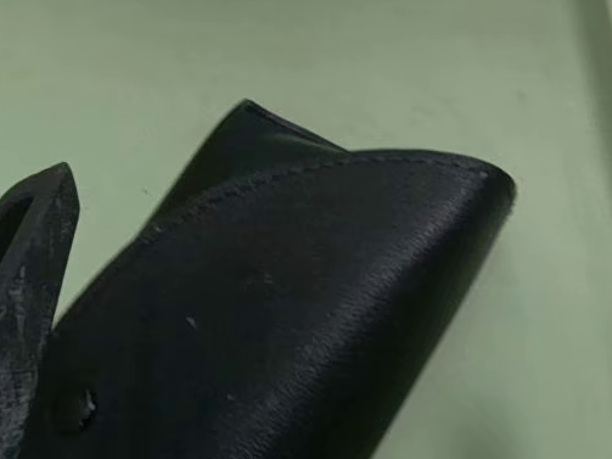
> I'm checking: point [259, 348] further than 8 cm from the camera?
[A] No [B] Yes
B
> So which is further, point [179, 7] or the black pouch at [265, 348]?
[A] point [179, 7] [B] the black pouch at [265, 348]
A
> Distance of point [472, 352] from the lens?
[A] 10.1 cm [B] 18.6 cm
B
> Am I right that point [482, 201] is closer to the camera than point [17, 195], or not?
[A] Yes [B] No
B
> Quick one: depth of point [26, 133]?
[A] 14.2 cm [B] 44.8 cm [C] 20.8 cm [D] 30.5 cm
C
> How far from the black pouch at [265, 348] is point [259, 348]?
0.1 cm
> Give the depth of point [46, 146] relative to the camera.
[A] 40.7 cm [B] 20.6 cm [C] 10.5 cm
B
